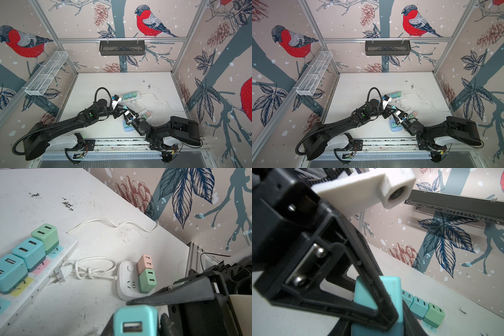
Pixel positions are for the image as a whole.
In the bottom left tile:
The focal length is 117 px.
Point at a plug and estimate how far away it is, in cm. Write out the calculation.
Pixel: (136, 330)
Endpoints: (113, 331), (158, 331)
Size in the image = 158 - 113 = 45 px
True size ≈ 2.8 cm
Depth = focal length × true size / size in the image = 117 × 2.8 / 45 = 7.3 cm
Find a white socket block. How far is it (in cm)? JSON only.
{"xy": [128, 274], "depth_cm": 30.5}
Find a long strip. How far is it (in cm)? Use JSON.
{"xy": [68, 244], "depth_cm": 28.8}
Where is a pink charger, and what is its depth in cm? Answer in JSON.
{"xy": [144, 262], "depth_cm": 29.1}
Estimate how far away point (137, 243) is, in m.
0.45
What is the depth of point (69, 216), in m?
0.38
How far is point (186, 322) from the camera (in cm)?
13.6
